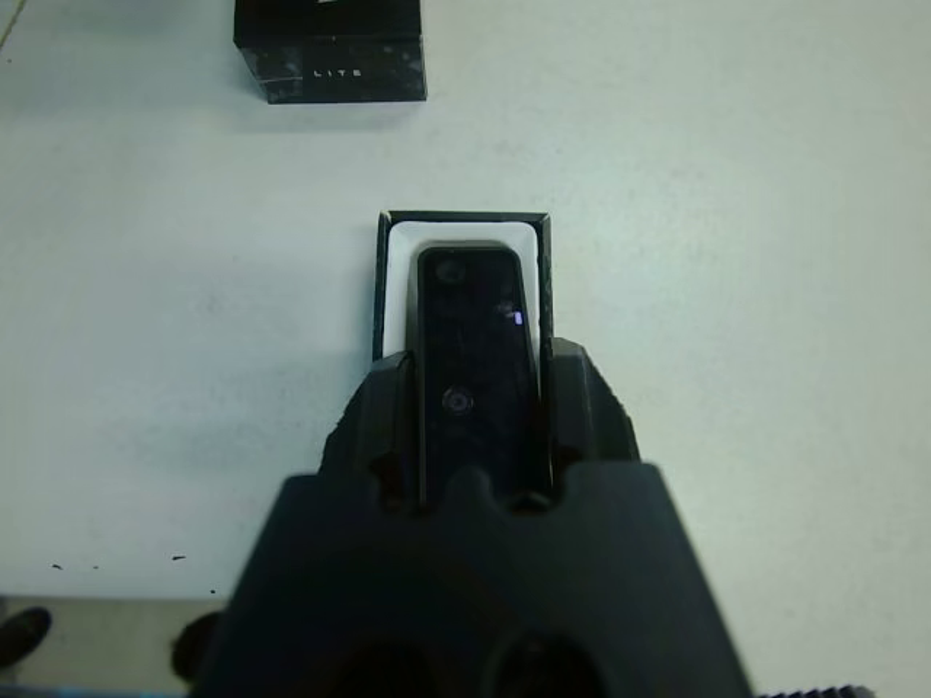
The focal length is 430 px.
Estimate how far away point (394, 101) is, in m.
0.15
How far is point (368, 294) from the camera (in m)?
0.14
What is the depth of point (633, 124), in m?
0.16
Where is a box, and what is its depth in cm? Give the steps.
Location: (328, 50)
Edges: (242, 51), (422, 51)
Apparent span = 422 − 242 = 180 px
Real span ≈ 5.4 cm
Distance = focal length × real span ÷ apparent span = 430 × 5.4 ÷ 180 = 12.9 cm
